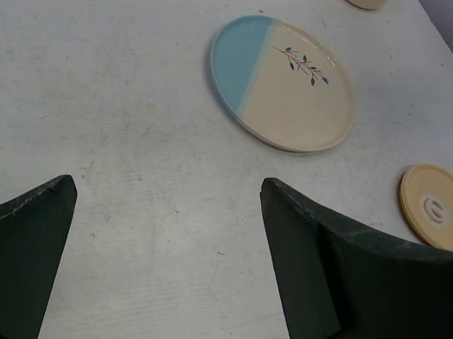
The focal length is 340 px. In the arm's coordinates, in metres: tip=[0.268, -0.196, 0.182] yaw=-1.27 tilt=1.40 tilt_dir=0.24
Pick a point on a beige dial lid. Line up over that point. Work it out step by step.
Beige dial lid: at (430, 190)
Going straight down, the gripper lands at: (109, 256)
Gap right in the image: about 0.395 m
Gap up in the image: about 0.103 m
Image right, in the arm's axes = (cos(yaw), sin(yaw)) = (cos(-1.27), sin(-1.27)) = (0.296, -0.955)
Image up, in the arm's axes = (-sin(yaw), cos(yaw)) = (0.955, 0.296)
Move = gap right * image right + gap up * image up = 0.395 * (0.296, -0.955) + 0.103 * (0.955, 0.296) = (0.215, -0.347) m
Target = tip + move = (0.268, -0.196) + (0.215, -0.347) = (0.483, -0.543) m
Length of the move = sqrt(0.215^2 + (-0.347)^2) = 0.408 m
Lined up before moving (within 0.02 m)? 0.408 >= 0.02, so no
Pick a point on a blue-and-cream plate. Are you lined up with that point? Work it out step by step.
Blue-and-cream plate: at (285, 87)
Going straight down, the gripper lands at: (109, 256)
Gap right in the image: about 0.199 m
Gap up in the image: about 0.219 m
Image right, in the arm's axes = (cos(yaw), sin(yaw)) = (cos(-1.27), sin(-1.27)) = (0.296, -0.955)
Image up, in the arm's axes = (-sin(yaw), cos(yaw)) = (0.955, 0.296)
Move = gap right * image right + gap up * image up = 0.199 * (0.296, -0.955) + 0.219 * (0.955, 0.296) = (0.268, -0.125) m
Target = tip + move = (0.268, -0.196) + (0.268, -0.125) = (0.536, -0.321) m
Length of the move = sqrt(0.268^2 + (-0.125)^2) = 0.296 m
Lined up (within 0.02 m)? 0.296 >= 0.02, so no
